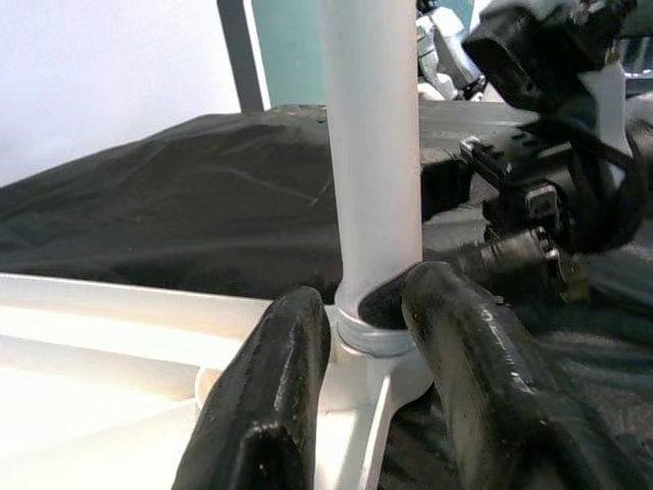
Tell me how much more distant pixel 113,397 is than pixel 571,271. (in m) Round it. The depth of pixel 113,397 minus the depth of pixel 571,271 comes out to 0.05 metres.
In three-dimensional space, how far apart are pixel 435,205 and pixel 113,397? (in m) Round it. A straight line from pixel 435,205 to pixel 113,397 would be 0.19 metres long.
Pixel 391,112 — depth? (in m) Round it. The estimated depth of pixel 391,112 from the camera is 0.14 metres.
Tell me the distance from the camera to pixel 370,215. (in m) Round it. Along the camera's viewing axis, pixel 370,215 is 0.15 metres out.
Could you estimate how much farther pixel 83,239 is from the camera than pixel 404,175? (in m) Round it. Compared with pixel 404,175, pixel 83,239 is farther from the lens by 0.22 metres.
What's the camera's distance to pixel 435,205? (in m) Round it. From where the picture was taken, pixel 435,205 is about 0.21 metres away.
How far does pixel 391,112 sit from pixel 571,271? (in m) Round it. The distance of pixel 571,271 from pixel 391,112 is about 0.09 metres.
